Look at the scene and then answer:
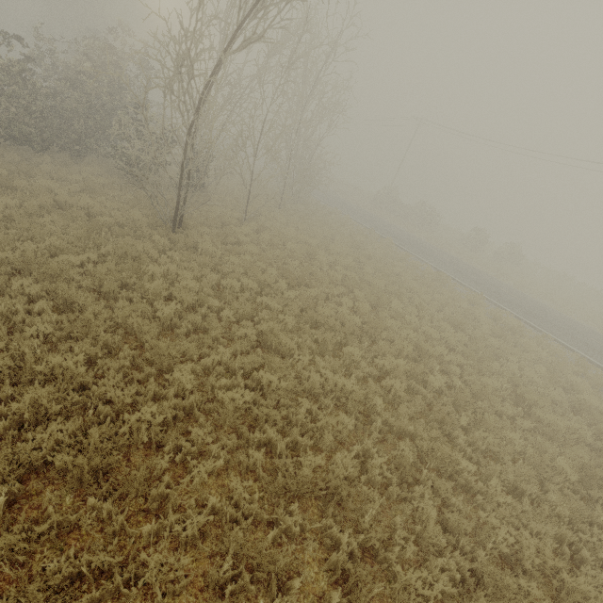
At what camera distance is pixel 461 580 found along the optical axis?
451 centimetres

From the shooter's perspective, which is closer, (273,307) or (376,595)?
(376,595)

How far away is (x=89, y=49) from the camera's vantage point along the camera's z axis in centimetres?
1773

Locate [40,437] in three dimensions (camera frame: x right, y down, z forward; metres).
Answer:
(-3.58, 1.86, 4.12)

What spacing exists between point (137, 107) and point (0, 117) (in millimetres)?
5742

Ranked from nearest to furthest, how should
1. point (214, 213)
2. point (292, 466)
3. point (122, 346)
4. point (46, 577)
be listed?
point (46, 577)
point (292, 466)
point (122, 346)
point (214, 213)

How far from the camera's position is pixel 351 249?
59.6 ft

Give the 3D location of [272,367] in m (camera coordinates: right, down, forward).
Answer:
(-0.65, 1.51, 6.84)

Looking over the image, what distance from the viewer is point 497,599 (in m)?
4.19

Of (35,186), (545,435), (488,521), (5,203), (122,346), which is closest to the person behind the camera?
(488,521)

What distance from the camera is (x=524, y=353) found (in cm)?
1238

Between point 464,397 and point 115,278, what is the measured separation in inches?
390

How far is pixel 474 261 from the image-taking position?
96.6 ft

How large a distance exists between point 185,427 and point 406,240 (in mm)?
25317

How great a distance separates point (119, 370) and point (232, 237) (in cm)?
896

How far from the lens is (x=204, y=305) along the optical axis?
27.7 feet

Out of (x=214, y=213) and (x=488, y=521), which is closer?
(x=488, y=521)

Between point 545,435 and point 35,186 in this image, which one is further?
point 35,186

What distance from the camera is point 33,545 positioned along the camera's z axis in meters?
3.51

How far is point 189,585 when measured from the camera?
3621 millimetres

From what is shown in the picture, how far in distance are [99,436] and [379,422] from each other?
511cm

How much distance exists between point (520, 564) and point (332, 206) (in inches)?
1194

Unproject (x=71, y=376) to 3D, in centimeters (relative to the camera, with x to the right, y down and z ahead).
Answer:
(-400, 130, 524)
